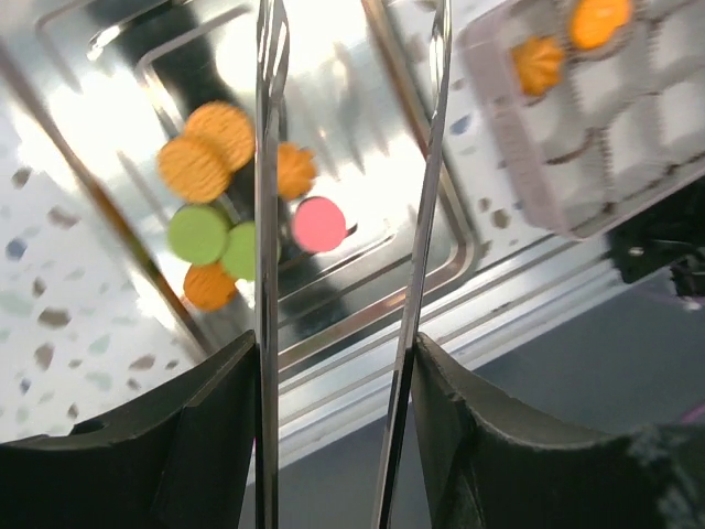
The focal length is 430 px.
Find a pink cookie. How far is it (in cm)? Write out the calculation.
Location: (320, 224)
Edges: (310, 197), (326, 251)
Apparent size = √((326 − 310)² + (251 − 197)²) = 56 px
Actual size ≈ 4.4 cm
Distance from the camera = focal length × actual size / apparent size = 430 × 4.4 / 56 = 33.8 cm
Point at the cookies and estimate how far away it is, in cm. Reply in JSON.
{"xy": [193, 168], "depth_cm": 29.3}
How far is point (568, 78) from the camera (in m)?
0.316
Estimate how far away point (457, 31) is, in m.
0.321
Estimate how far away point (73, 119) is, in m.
0.289
